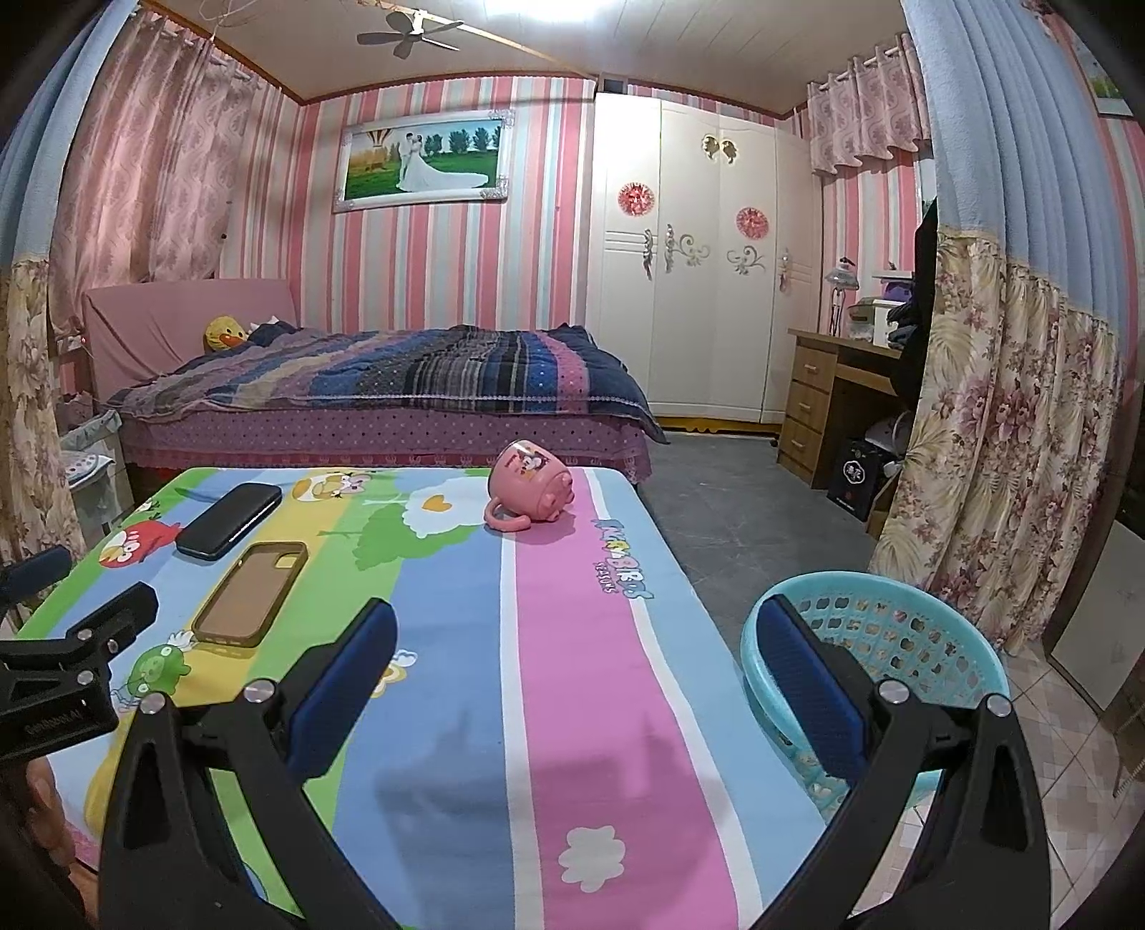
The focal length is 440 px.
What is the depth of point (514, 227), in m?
2.739
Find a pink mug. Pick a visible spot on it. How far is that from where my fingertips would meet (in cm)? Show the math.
Where the fingertips would meet: at (577, 591), depth ≈ 12.9 cm
Pink mug: at (530, 482), depth ≈ 45.0 cm
Ahead = object depth − fingertip depth = 45.0 − 12.9 = 32.1 cm
Right of the fingertips ≈ -4.6 cm
Down from the fingertips ≈ -2.3 cm
Straight-line distance = √(ahead² + right² + down²) = √(32.1² + (-4.6)² + (-2.3)²) = 32.5 cm
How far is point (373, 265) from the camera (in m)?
2.722
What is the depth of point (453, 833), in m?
0.160
